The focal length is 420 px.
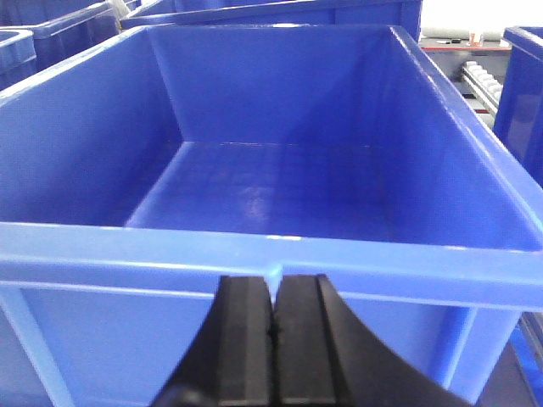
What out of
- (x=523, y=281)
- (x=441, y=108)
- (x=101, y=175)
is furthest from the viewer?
(x=101, y=175)

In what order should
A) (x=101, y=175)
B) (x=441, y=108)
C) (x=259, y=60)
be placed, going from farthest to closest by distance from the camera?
(x=259, y=60) > (x=101, y=175) > (x=441, y=108)

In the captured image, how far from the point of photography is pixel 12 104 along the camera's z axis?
32.8 cm

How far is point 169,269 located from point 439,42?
123.8 centimetres

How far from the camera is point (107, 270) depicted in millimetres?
163

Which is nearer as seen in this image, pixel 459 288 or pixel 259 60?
pixel 459 288

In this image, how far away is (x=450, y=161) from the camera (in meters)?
0.28

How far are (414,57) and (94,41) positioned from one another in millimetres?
549

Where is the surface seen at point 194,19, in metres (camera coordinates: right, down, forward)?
(-0.117, -0.262, 0.649)

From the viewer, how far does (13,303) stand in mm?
191

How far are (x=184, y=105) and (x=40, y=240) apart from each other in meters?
0.48

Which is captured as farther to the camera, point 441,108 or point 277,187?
point 277,187

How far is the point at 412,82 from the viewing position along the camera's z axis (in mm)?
398

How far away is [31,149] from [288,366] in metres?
0.35

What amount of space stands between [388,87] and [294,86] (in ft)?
0.45

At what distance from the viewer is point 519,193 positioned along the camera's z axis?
0.661ft

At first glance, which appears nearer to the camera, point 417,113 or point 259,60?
point 417,113

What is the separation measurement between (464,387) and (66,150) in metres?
0.37

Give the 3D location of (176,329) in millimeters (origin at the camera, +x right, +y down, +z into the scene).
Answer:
(-44, 66, 197)

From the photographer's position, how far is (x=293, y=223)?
463 mm

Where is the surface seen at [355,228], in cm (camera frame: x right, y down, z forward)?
(9.2, 4.3, 45.4)

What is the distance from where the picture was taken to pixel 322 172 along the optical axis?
557mm

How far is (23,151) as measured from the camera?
0.34 metres
